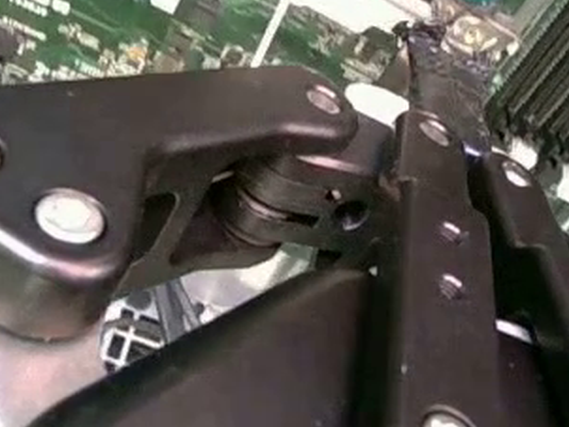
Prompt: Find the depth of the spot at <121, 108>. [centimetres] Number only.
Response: 9.1

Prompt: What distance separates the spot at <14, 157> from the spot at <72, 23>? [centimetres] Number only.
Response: 16.2

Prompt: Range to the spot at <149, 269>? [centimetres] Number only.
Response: 10.2

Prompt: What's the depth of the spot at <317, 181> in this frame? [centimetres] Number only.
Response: 11.1

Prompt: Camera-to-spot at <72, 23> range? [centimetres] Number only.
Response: 22.5

